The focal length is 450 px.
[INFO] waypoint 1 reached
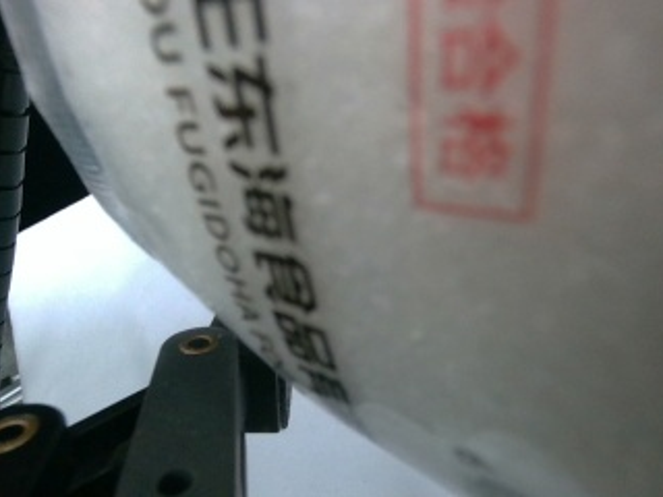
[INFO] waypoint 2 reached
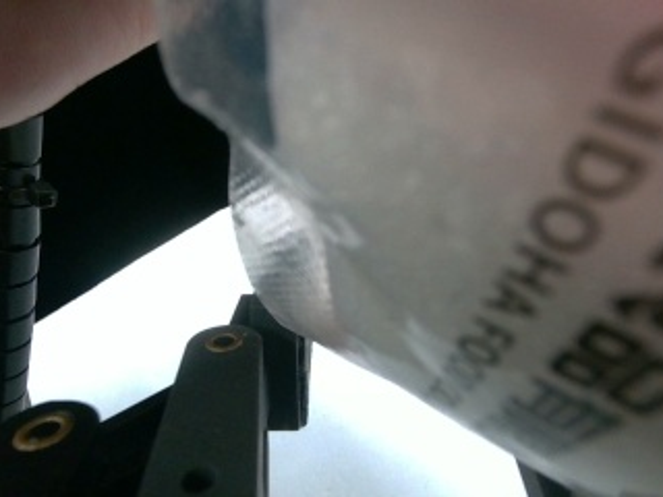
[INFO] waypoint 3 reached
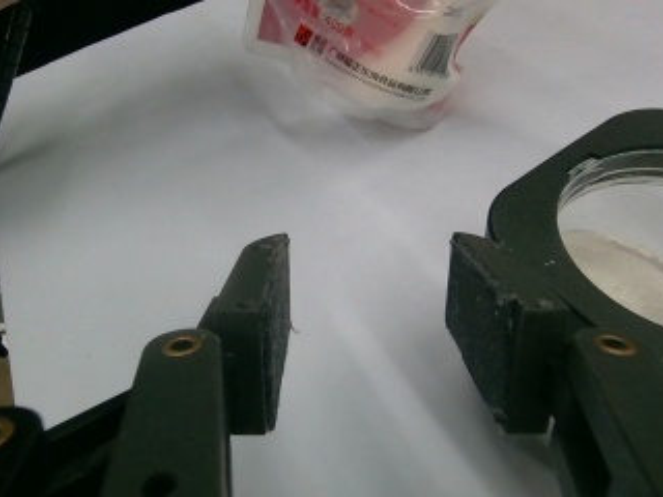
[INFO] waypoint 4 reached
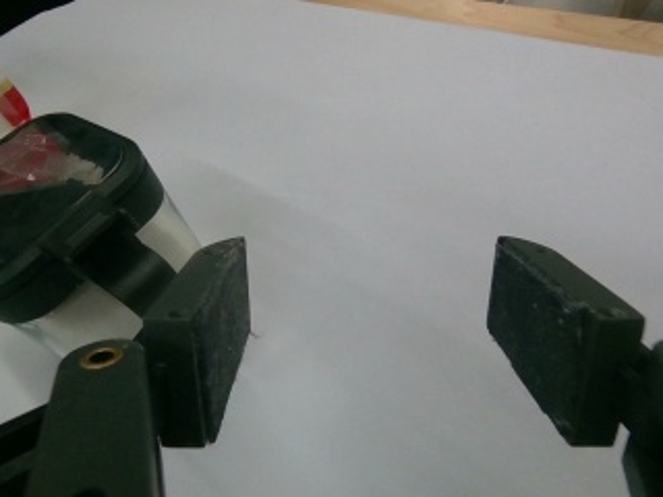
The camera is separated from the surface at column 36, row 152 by one hundred seventy-two millimetres.
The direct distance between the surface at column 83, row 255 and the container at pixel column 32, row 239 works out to nineteen millimetres.
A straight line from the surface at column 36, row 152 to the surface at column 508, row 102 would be two hundred forty-seven millimetres long.
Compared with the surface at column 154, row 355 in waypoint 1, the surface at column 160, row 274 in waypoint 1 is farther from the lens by thirty-six millimetres.
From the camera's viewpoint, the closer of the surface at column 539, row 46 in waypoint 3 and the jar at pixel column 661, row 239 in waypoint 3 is the jar at pixel column 661, row 239 in waypoint 3.
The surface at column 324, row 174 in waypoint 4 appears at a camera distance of two hundred sixty-four millimetres.
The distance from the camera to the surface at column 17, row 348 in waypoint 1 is two hundred thirty-eight millimetres.
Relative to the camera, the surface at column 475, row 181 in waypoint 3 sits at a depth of two hundred thirty-two millimetres.
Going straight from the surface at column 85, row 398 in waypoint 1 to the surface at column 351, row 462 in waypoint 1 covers one hundred twenty-eight millimetres.
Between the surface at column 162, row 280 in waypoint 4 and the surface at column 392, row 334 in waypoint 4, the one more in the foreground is the surface at column 162, row 280 in waypoint 4.
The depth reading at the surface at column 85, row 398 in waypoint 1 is two hundred five millimetres.
